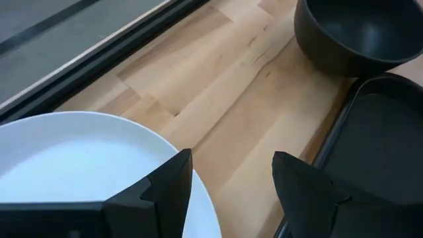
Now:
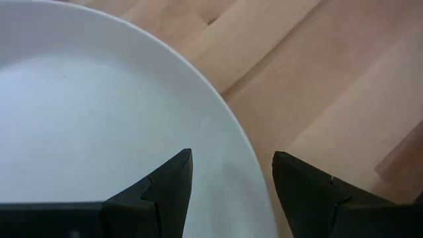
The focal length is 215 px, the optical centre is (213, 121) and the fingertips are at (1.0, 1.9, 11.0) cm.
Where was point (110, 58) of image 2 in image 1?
[110, 138]
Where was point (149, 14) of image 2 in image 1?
[138, 113]
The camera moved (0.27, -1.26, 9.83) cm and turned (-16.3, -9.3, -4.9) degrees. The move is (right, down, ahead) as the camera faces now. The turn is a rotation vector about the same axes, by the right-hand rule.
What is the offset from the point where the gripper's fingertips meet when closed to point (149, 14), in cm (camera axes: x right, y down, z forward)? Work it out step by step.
Same point in image 1: (138, 113)
Lens distortion: small
With the camera's turn undone = (138, 113) rotated by (16.3, 9.3, 4.9) degrees = (176, 46)
Shift in y = 46 - 14 = 32 px
Pixels from centre = 46 - 121 = -75 px
Depth = (focal length * move down - pixels from centre * move ahead) / shift = (215 * (-1.26) - (-75) * 9.83) / 32 = (-270.9 - (-737.25)) / 32 = 466.35 / 32 = 14.6 cm
Right of the camera = (x - centre x) * depth / focal length = (149 - 213) * 14.6 / 215 = -4.3 cm
Down from the camera = (y - centre y) * depth / focal length = (14 - 121) * 14.6 / 215 = -7.3 cm
From the fingertips = (right, down, depth) - fingertips = (-4.3, -7.3, 14.6) - (1.0, 1.9, 11.0) = (-5.3, -9.2, 3.6) cm
Between the fingers? no
